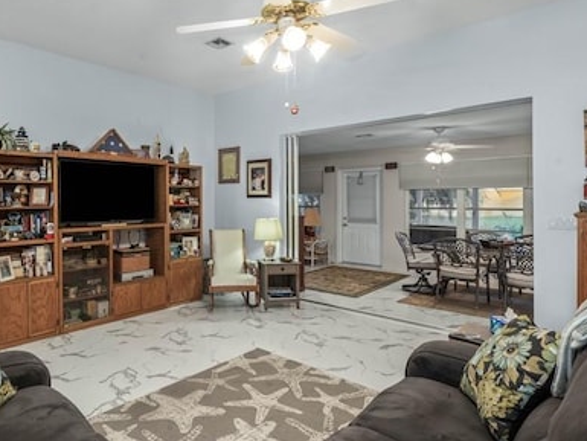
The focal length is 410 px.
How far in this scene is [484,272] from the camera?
6034 millimetres

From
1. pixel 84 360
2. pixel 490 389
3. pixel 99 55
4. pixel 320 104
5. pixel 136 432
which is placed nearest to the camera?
pixel 490 389

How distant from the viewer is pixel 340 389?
2.97 meters

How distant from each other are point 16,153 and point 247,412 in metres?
2.98

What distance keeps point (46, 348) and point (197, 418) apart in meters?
1.87

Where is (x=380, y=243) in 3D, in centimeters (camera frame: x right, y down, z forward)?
(165, 45, 876)

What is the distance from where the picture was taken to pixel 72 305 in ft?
13.1

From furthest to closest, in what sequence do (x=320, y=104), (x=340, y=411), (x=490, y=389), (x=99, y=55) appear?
(x=320, y=104)
(x=99, y=55)
(x=340, y=411)
(x=490, y=389)

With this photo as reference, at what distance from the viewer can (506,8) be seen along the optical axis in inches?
143

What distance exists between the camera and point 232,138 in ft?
18.3

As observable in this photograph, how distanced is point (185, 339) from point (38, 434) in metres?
2.45

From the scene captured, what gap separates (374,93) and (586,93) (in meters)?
1.68

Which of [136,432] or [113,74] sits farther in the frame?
[113,74]

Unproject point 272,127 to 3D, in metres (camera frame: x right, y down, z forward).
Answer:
(-0.31, -1.20, 5.23)

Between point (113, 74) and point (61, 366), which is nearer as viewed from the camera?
point (61, 366)

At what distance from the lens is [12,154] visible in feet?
10.9

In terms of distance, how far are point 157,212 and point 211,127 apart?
1629mm

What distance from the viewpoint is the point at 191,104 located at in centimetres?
544

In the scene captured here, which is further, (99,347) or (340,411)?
(99,347)

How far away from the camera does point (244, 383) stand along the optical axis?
294cm

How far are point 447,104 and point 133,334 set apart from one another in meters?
3.71

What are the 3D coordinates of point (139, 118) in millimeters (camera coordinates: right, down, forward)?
(-1933, -1276, 4775)

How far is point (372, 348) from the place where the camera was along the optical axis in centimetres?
389
